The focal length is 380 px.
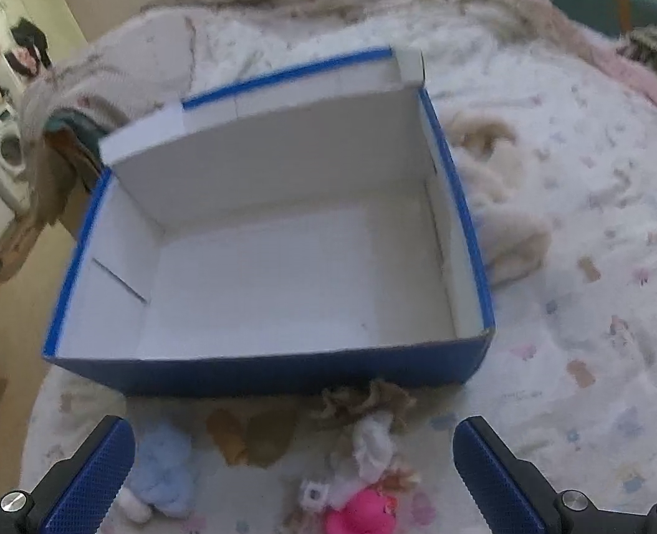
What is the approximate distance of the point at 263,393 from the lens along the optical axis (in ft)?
0.978

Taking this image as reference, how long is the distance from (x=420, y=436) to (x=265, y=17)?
146.5cm

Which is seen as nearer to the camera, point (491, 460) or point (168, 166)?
point (491, 460)

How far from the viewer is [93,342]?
12.09 inches

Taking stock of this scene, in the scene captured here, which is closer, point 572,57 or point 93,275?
point 93,275

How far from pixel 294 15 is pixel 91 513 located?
152.6 centimetres

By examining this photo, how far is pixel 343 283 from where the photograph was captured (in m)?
0.358

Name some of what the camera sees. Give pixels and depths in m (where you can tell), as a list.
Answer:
- blue box [275, 278]: 0.379 m
- bed [642, 378]

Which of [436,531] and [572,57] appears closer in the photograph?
[436,531]

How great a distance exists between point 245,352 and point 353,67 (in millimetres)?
424

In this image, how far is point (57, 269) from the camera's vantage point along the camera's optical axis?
149.9 centimetres

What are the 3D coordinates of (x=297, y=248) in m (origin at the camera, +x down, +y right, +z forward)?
(-0.019, -0.031, 0.393)

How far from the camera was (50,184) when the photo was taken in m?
0.652

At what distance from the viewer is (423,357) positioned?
21.2 cm

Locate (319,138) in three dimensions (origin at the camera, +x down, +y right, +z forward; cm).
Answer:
(-12.4, -0.7, 35.5)

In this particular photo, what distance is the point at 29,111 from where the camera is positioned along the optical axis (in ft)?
2.310

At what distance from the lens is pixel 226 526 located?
0.772 feet

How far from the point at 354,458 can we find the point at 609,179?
1.494ft
